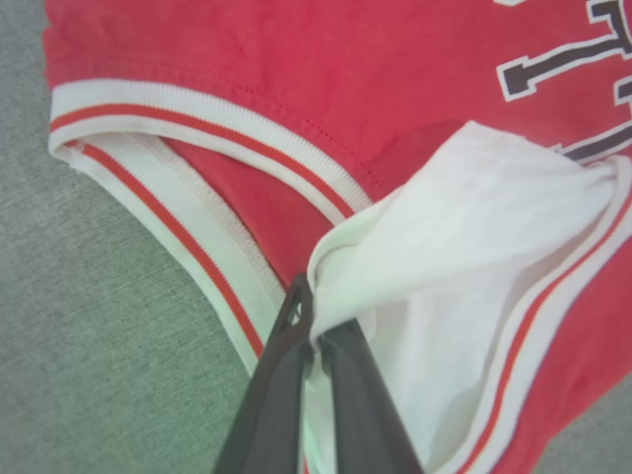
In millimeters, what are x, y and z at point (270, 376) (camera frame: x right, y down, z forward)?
(-9, 28, 65)

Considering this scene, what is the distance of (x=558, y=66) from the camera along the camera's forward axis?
12.9 centimetres

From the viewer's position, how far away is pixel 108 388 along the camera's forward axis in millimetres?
122

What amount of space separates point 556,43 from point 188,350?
0.635 feet

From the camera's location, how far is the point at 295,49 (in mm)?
113

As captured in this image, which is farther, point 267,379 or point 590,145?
point 590,145

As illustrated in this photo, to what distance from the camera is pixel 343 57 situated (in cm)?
11.7

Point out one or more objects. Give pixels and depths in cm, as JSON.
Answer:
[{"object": "garment", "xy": [270, 45], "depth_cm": 11.0}]

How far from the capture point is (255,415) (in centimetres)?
5.8

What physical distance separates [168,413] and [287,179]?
98 mm

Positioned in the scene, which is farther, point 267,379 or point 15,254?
point 15,254

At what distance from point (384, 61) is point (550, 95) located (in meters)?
0.073

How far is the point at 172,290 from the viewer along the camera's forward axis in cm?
12.3

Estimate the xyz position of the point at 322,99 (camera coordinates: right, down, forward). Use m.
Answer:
(0.002, -0.050, 0.116)

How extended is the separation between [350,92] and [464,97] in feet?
0.152

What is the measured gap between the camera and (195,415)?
0.123 meters

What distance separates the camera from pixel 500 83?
0.126m
